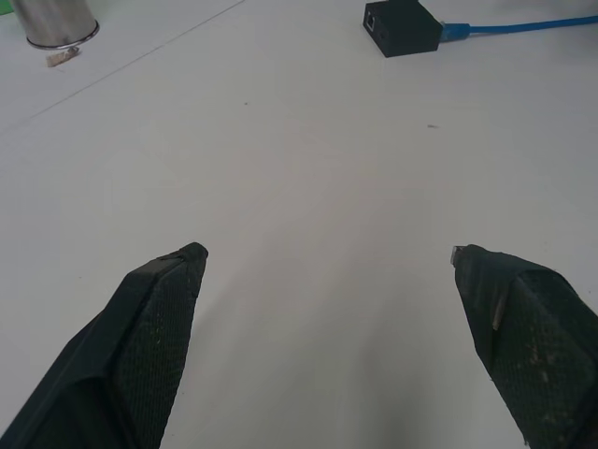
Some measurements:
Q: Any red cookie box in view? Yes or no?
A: no
